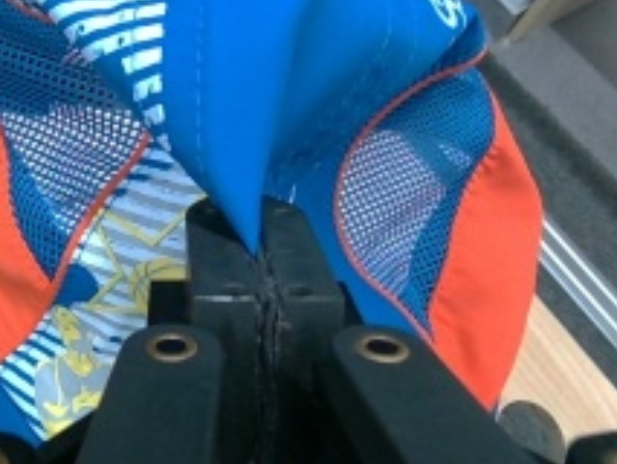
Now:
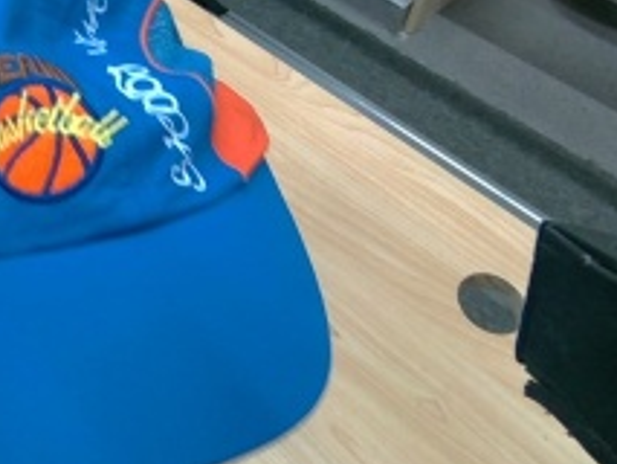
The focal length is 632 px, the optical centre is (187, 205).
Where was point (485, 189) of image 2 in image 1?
[544, 230]
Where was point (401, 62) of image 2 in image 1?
[495, 71]
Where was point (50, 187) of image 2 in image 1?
hidden
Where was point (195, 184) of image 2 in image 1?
hidden
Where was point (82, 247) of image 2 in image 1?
out of view
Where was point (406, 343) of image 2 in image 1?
hidden
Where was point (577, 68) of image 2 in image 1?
out of view
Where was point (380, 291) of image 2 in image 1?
hidden
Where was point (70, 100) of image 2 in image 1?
hidden
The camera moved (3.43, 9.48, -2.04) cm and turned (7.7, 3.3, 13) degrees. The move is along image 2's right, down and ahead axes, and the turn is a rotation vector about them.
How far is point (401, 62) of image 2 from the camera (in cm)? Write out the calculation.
In image 1: (495, 71)
Lens distortion: small
With the camera's turn undone = (495, 71) rotated by (-7.7, -3.3, -13) degrees = (418, 101)
Disparity in y = 101 - 62 = 39 px
Pixels from centre = 101 - 205 = -104 px
Depth = (focal length * move down - pixels from centre * move ahead) / disparity = (632 * 9.48 - (-104) * (-2.04)) / 39 = (5991.36 - 212.16) / 39 = 5779.2 / 39 = 148.2 cm
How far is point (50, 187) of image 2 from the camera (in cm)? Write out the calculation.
In image 1: hidden, so can't triangulate
Depth by eye: about 17.6 cm
